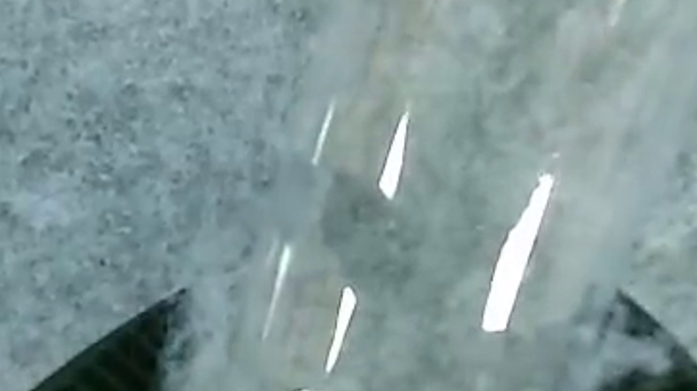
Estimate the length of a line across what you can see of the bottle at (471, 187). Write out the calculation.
Actual span ≈ 4.8 cm
Edges: (292, 134), (632, 235)
Span in the image = √((632 − 292)² + (235 − 134)²) = 355 px
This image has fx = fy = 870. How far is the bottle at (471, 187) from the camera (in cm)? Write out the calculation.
Distance from the camera = focal length × actual span / span in the image = 870 × 4.8 / 355 = 11.8 cm
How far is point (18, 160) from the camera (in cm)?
12.8
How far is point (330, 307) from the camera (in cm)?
12.1
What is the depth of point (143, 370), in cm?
11.2
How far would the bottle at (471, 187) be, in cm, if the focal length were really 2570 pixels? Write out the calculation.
Distance from the camera = focal length × actual span / span in the image = 2570 × 4.8 / 355 = 34.7 cm
